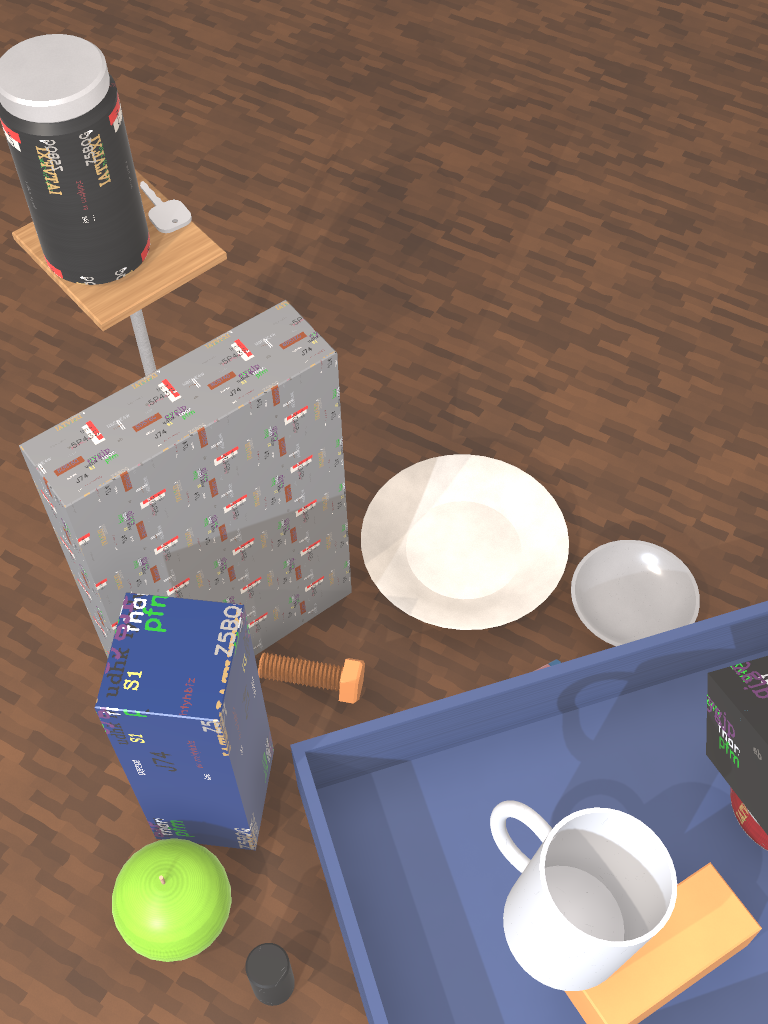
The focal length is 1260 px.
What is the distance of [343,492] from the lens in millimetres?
882

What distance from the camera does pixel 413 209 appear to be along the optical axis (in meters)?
1.24

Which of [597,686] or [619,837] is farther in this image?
[597,686]

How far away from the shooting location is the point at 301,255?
3.964ft

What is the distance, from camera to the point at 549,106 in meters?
1.33

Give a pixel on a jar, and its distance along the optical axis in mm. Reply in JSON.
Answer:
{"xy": [73, 158], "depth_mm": 729}

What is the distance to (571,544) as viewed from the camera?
1.02 metres

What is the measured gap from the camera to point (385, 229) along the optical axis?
122.7 cm

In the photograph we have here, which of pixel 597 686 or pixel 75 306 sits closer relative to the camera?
pixel 597 686

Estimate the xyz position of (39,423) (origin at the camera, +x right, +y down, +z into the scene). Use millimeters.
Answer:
(-300, -77, 1099)

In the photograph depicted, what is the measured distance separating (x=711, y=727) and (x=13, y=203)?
0.84 metres

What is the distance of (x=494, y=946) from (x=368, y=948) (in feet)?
0.28

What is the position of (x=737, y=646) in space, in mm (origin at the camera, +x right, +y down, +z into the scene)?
(263, 100, 940)

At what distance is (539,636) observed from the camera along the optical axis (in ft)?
3.21

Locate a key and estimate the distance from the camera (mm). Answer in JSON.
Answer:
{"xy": [166, 212], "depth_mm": 853}

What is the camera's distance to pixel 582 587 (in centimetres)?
98.8

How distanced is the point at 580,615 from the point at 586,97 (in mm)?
638

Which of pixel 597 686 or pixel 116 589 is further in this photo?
pixel 597 686

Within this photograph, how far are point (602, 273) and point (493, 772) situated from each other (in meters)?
0.51
